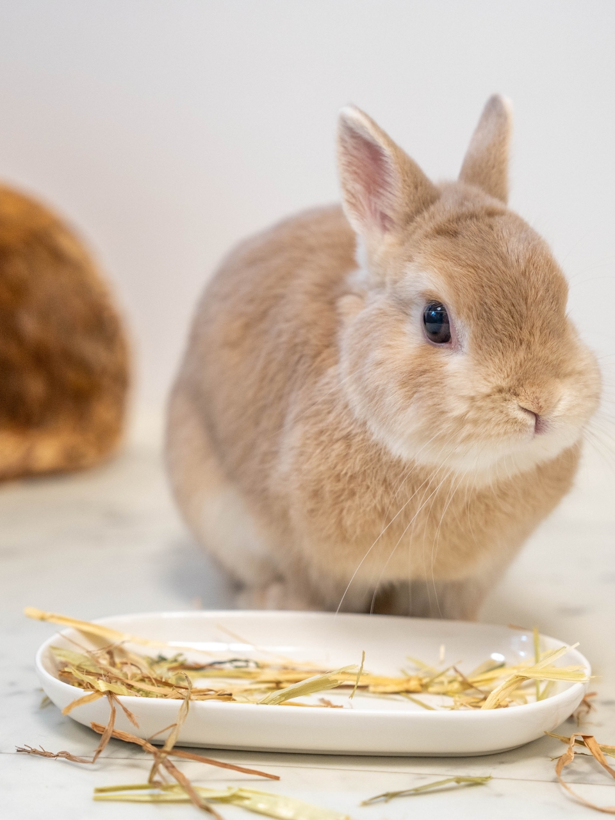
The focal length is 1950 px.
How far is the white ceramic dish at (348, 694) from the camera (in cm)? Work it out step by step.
Edges: (41, 680), (585, 687)
Real size ≈ 19.4 cm
Size in pixels = √((585 - 41)² + (687 - 680)²) = 544 px
Depth = focal length × real size / size in pixels = 1950 × 19.4 / 544 = 69.5 cm
